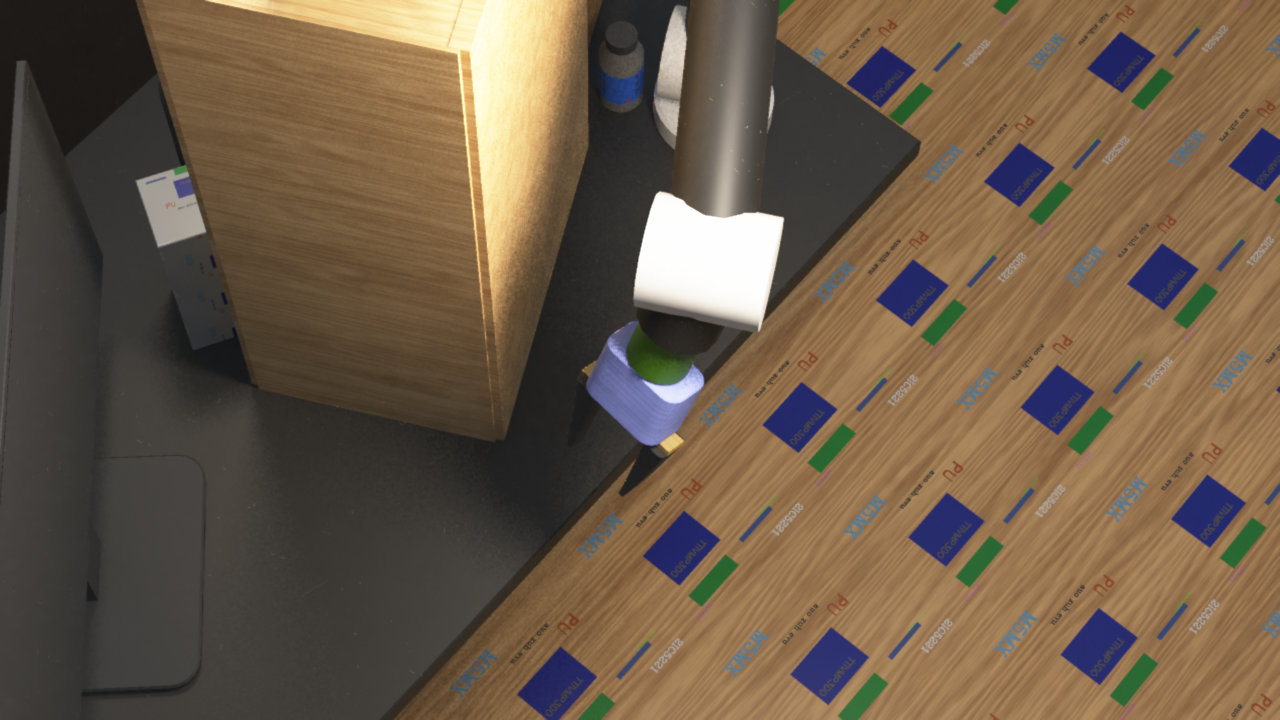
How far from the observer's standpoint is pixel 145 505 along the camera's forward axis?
218.1 centimetres

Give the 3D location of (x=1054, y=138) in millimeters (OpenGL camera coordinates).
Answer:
(522, 279, -3074)

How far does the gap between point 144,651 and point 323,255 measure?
41.4cm

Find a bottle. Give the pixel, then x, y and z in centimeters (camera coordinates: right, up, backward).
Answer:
[621, 68], at (-1.7, 27.6, -230.7)

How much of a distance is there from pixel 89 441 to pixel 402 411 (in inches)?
11.30

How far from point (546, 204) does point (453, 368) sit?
0.576 feet

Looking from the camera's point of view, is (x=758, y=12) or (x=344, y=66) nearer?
(x=344, y=66)

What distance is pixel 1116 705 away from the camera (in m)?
2.756

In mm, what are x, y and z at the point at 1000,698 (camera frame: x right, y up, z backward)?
(407, -382, -2757)

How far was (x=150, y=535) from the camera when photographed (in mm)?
2169

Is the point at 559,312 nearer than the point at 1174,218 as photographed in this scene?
Yes

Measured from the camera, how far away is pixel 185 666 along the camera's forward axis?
2117 mm

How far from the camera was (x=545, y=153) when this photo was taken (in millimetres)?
2084

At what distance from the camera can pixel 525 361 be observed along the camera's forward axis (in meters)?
2.250

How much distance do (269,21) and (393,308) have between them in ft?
1.349

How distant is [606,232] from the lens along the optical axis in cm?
231.9

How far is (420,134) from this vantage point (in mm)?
1745

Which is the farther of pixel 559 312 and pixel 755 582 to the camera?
pixel 755 582
